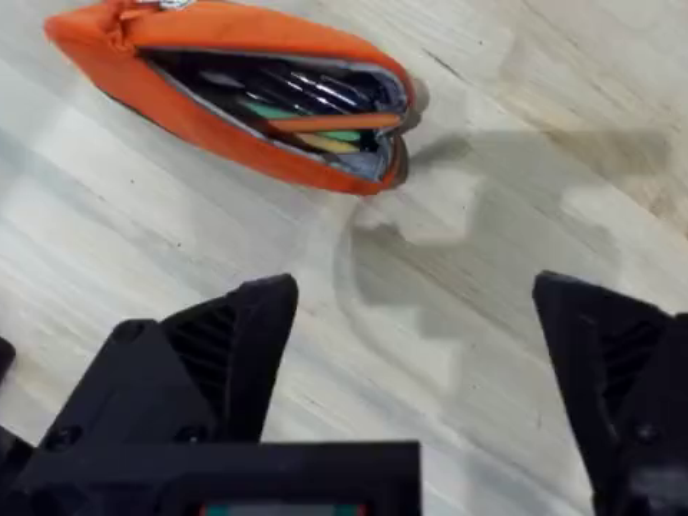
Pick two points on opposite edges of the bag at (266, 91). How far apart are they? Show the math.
Real size ≈ 21.7 cm
Endpoints: (46, 22), (397, 132)
Size in the image = √((397 − 46)² + (132 − 22)²) = 368 px
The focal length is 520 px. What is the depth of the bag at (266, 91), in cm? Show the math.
Depth = focal length × real size ÷ size in the image = 520 × 21.7 ÷ 368 = 30.7 cm
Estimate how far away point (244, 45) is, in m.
0.284
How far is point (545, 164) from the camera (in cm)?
38.1
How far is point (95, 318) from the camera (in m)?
0.422
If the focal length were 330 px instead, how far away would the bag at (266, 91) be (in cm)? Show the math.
Depth = focal length × real size ÷ size in the image = 330 × 21.7 ÷ 368 = 19.5 cm
